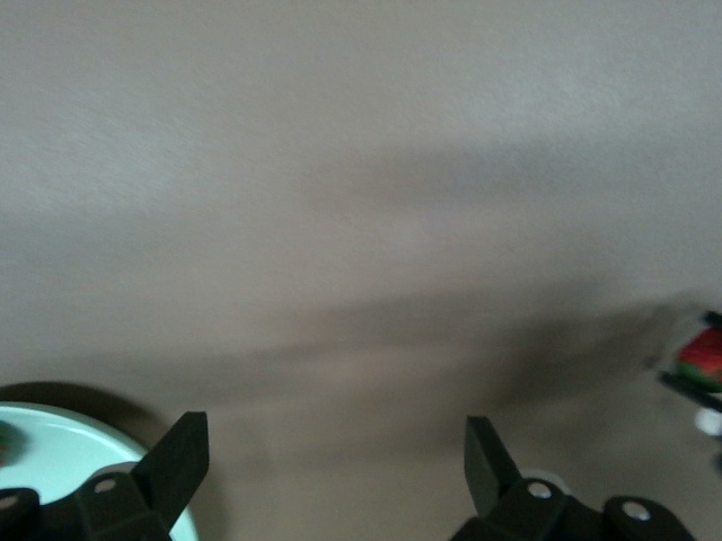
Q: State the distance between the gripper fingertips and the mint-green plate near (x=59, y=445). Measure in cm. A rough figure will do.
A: Approx. 19 centimetres.
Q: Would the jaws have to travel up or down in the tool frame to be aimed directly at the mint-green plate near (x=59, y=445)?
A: Down.
